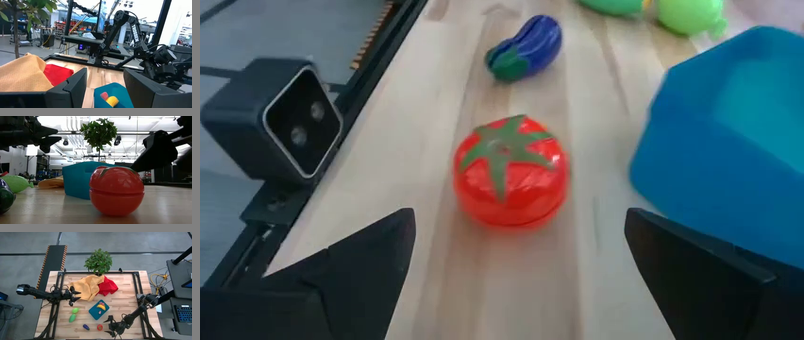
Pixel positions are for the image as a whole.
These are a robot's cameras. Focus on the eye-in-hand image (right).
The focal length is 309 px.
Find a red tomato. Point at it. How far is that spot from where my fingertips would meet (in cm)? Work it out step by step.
Where the fingertips would meet: at (528, 222), depth ≈ 10.9 cm
Red tomato: at (509, 172), depth ≈ 12.6 cm
Ahead = object depth - fingertip depth = 12.6 - 10.9 = 1.7 cm
Right of the fingertips ≈ -0.6 cm
Down from the fingertips ≈ -1.7 cm
Total distance = sqrt(ahead^2 + right^2 + down^2) = sqrt(1.7^2 + (-0.6)^2 + (-1.7)^2) = 2.5 cm
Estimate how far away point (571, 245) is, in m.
0.16
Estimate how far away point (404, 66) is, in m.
0.24
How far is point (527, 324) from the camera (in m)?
0.13
